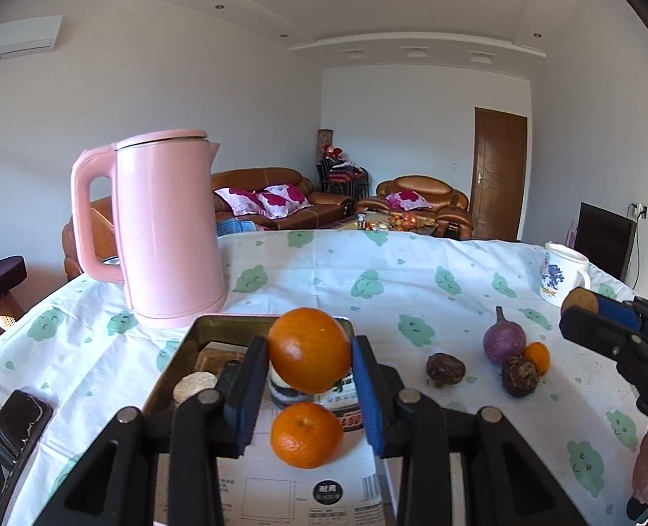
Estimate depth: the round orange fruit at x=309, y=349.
The round orange fruit at x=309, y=349 sits about 107 millimeters away.
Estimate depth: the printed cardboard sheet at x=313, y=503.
The printed cardboard sheet at x=313, y=503 sits about 122 millimeters away.
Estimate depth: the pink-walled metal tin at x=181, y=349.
The pink-walled metal tin at x=181, y=349 sits about 195 millimeters away.
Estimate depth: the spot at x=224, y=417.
The spot at x=224, y=417 sits about 69 millimeters away.
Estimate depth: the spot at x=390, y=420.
The spot at x=390, y=420 sits about 69 millimeters away.
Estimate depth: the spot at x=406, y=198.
The spot at x=406, y=198 sits about 3429 millimeters away.
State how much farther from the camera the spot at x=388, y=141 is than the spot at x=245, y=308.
By about 3735 millimeters.
